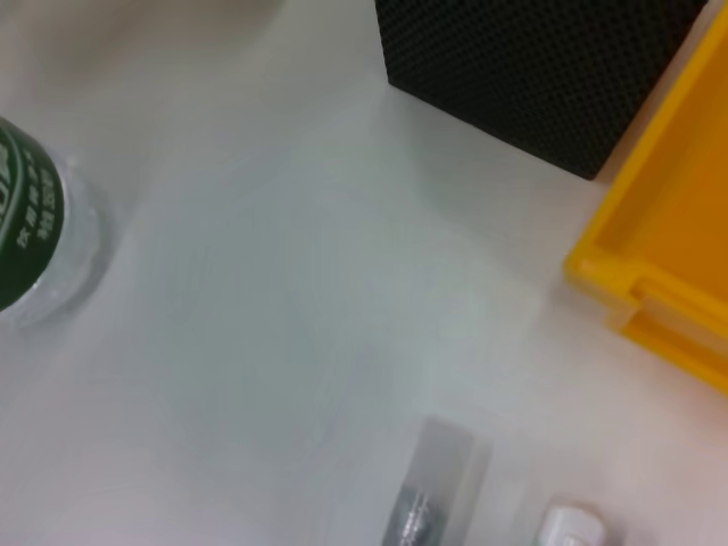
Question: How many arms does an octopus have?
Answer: Eight

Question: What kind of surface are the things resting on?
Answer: They are on a smooth, pale, whitish surface.

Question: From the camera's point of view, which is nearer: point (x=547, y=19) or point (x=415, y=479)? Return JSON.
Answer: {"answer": "point (x=547, y=19)"}

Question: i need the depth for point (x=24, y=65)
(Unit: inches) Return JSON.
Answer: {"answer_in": 9}

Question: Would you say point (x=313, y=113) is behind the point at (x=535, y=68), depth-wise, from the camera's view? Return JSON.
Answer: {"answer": true}

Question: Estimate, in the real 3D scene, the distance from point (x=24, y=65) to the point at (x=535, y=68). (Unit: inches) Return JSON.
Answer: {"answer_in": 7}

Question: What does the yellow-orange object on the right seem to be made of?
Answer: Plastic

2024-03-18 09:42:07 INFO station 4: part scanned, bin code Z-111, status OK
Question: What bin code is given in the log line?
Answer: Z-111

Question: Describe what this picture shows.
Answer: A pale surface seen from above, with a green-topped container on the left, a black textured object at the top, part of a yellow-orange plastic bin on the right, and a clear item and a small white item at the bottom.

